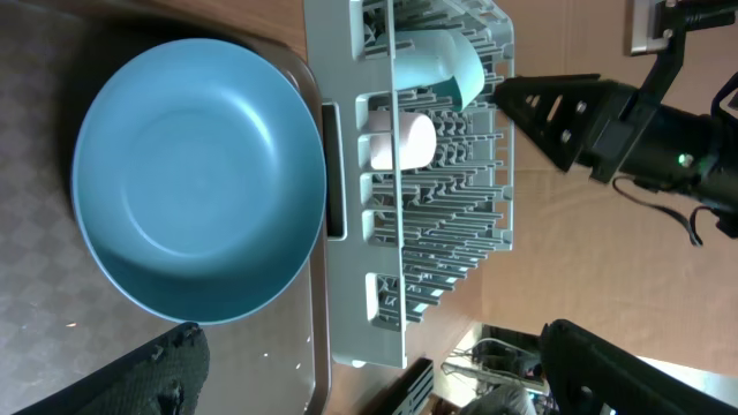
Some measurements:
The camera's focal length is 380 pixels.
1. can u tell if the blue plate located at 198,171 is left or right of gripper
Left!
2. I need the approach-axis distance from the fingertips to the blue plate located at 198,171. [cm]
Estimated 21.1 centimeters.
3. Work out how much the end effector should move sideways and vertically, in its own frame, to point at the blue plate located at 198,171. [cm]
You'd move 13.9 centimeters to the left and 3.3 centimeters down.
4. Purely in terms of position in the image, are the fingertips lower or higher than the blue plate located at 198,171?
In the image, the fingertips appear lower than the blue plate located at 198,171.
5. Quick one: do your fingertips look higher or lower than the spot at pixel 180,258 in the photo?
In the photo, the fingertips appear lower than the spot at pixel 180,258.
